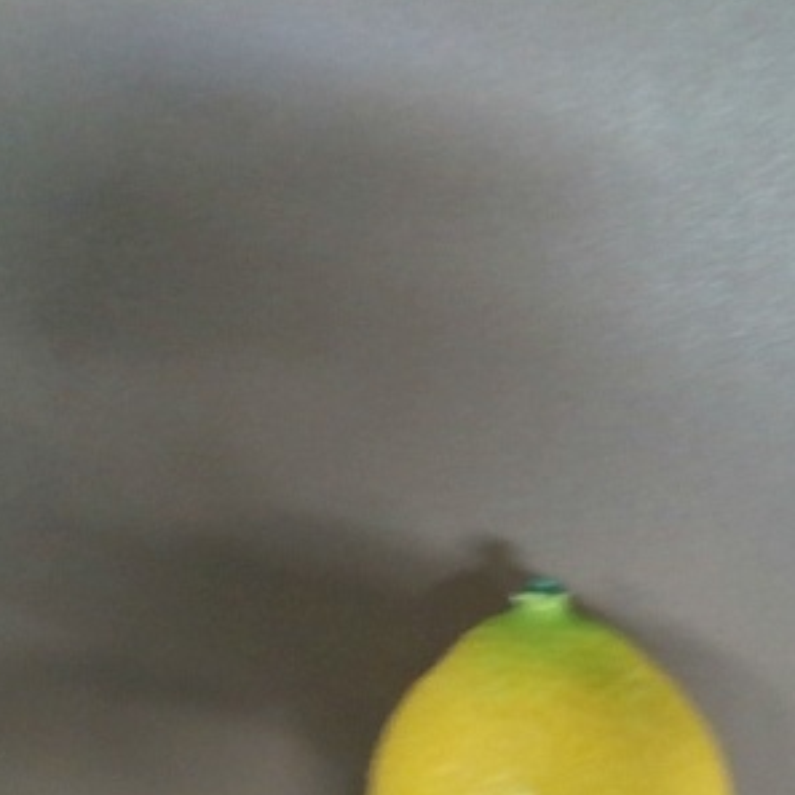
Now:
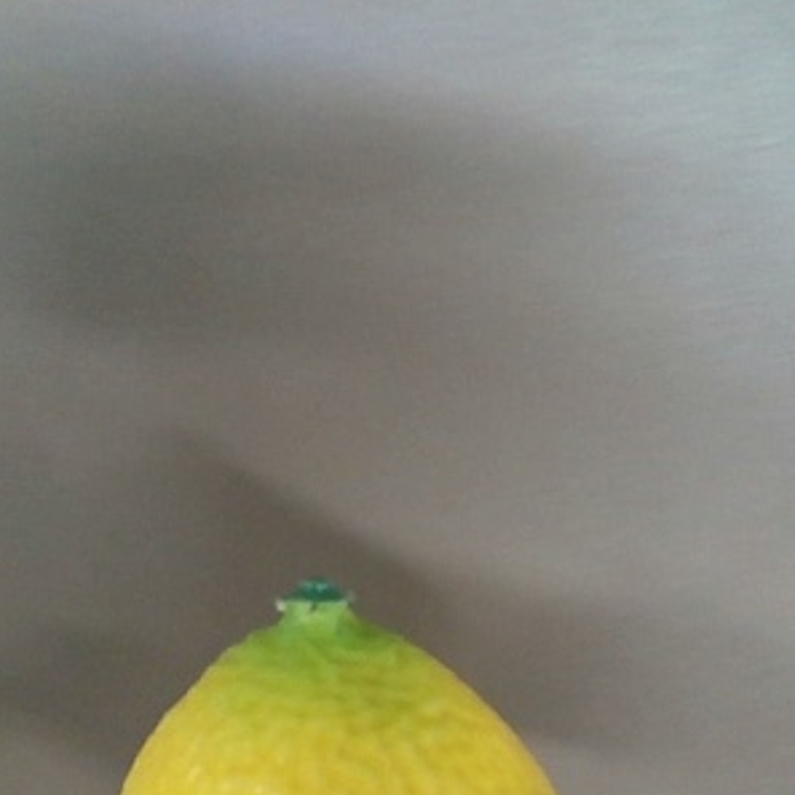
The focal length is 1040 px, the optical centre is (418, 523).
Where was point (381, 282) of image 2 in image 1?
[271, 701]
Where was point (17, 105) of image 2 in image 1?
out of view
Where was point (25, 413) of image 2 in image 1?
out of view
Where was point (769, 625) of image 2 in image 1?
out of view
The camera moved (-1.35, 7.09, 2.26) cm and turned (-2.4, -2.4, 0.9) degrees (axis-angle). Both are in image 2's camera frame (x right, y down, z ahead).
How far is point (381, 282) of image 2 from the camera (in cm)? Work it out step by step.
In image 1: (271, 701)
Lens distortion: small
With the camera's turn undone = (271, 701) rotated by (2.4, 2.4, -0.9) degrees = (318, 658)
Parallax in y = 658 − 282 = 376 px
Pixels from centre = 658 − 523 = 135 px
Depth = (focal length × move down − pixels from centre × move ahead) / parallax = (1040 × 7.09 − 135 × 2.26) / 376 = (7373.6 − 305.1) / 376 = 7068.5 / 376 = 18.8 cm
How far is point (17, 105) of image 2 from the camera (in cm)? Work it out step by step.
In image 1: out of view, so can't triangulate
Estimated depth ≈ 18.3 cm
